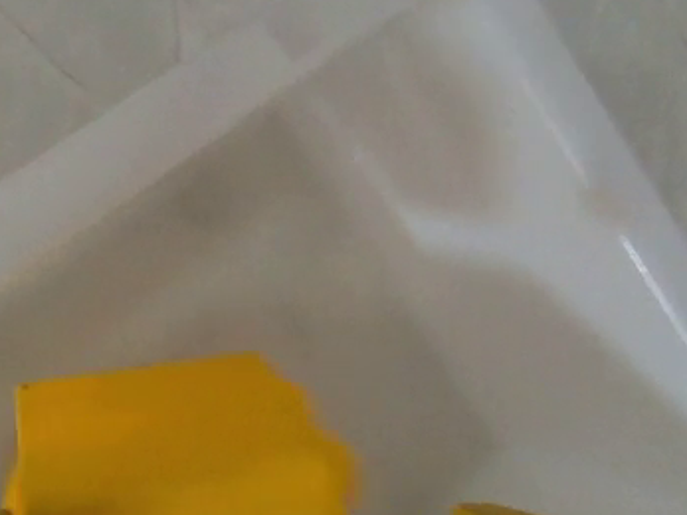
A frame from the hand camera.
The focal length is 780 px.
distance from camera to the surface at (278, 80)? Give it in m. Format: JSON Answer: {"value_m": 0.101}
depth from camera for the surface at (230, 341)
Give it in m. Format: JSON Answer: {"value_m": 0.173}
Judge whether the surface at (337, 377) lies more than 0.39 meters away from the camera. Format: JSON Answer: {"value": false}
